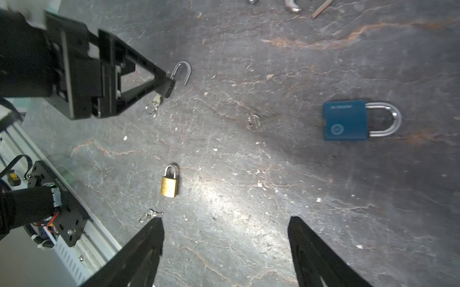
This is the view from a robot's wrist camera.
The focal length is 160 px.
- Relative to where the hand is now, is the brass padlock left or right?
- left
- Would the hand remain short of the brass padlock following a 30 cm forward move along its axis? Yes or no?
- no
